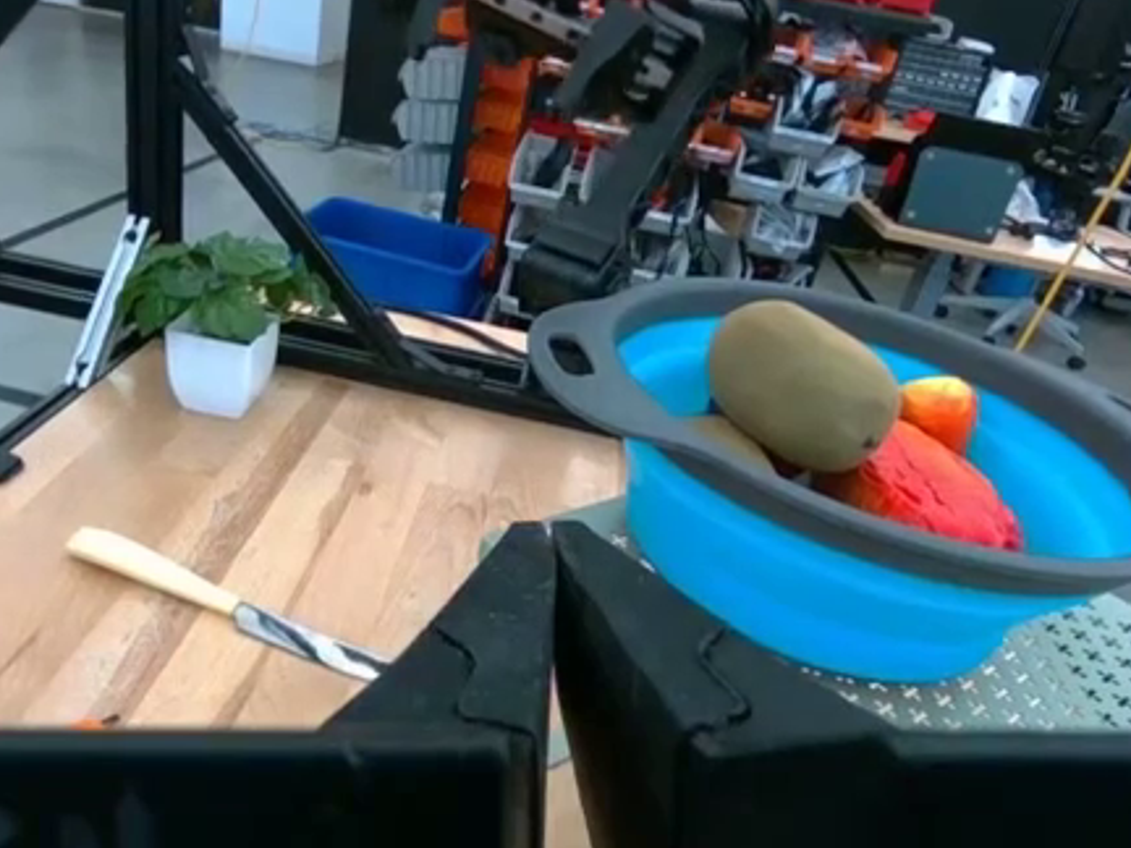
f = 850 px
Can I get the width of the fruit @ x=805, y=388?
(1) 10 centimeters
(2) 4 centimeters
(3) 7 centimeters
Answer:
(3) 7 centimeters
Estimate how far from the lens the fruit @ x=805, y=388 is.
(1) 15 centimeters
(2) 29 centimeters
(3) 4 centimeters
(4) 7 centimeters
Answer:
(2) 29 centimeters
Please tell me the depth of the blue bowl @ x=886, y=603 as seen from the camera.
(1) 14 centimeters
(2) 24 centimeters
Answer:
(2) 24 centimeters
